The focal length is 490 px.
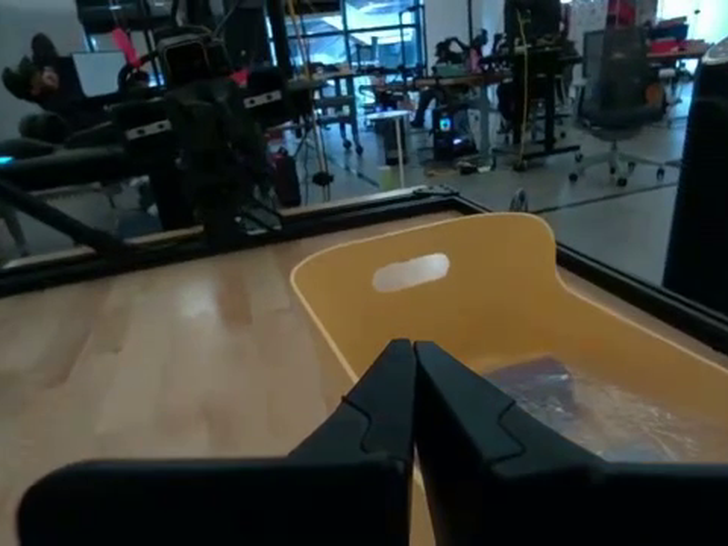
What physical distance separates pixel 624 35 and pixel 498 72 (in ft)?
3.451

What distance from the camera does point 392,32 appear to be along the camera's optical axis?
15.629 feet

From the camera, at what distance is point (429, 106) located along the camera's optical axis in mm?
4854

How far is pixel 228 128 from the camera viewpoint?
0.520 metres

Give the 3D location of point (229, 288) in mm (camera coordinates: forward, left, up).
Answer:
(595, 163, -19)

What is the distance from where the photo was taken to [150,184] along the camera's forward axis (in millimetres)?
1068

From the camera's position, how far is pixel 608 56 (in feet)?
11.627

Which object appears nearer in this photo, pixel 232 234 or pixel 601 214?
pixel 232 234

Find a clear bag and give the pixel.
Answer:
[604, 410]

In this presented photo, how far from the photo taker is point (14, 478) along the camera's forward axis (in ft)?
1.100

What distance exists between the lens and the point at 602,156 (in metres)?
3.968

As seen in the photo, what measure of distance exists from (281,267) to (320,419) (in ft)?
1.027

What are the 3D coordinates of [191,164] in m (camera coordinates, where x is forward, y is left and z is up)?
(0.638, 0.224, 0.141)

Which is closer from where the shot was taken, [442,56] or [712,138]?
[712,138]

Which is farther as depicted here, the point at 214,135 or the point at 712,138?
the point at 712,138

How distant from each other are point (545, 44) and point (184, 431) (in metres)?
4.367

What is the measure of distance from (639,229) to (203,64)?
110.83 inches

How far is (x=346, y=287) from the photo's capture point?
1.100ft
